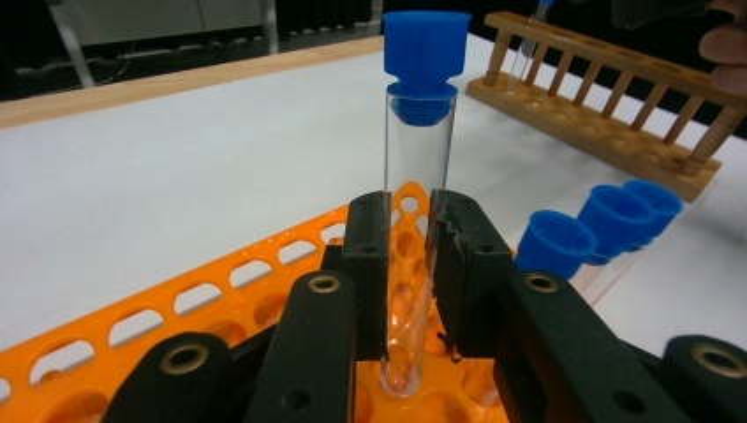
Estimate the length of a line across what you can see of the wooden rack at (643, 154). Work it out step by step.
Physical size ~ 21.5 cm
Edge pixels: (496, 42), (717, 147)
Apparent size = sqrt((717 - 496)**2 + (147 - 42)**2) = 245 px
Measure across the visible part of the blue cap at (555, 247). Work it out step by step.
Physical size ~ 1.4 cm
Edge pixels: (525, 233), (584, 261)
Apparent size = sqrt((584 - 525)**2 + (261 - 233)**2) = 65 px
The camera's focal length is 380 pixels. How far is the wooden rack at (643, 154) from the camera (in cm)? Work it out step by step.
Distance = focal length * physical size / apparent size = 380 * 21.5 / 245 = 33.3 cm
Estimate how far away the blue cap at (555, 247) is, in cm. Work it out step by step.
Distance = focal length * physical size / apparent size = 380 * 1.4 / 65 = 8.2 cm
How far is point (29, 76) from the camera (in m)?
1.644
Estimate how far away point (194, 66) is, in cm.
185.9
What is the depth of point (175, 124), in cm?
33.4
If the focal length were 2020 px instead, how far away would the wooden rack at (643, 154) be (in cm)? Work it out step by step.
Distance = focal length * physical size / apparent size = 2020 * 21.5 / 245 = 177.3 cm
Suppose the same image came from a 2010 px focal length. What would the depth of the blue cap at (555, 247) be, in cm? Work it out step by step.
Distance = focal length * physical size / apparent size = 2010 * 1.4 / 65 = 43.3 cm
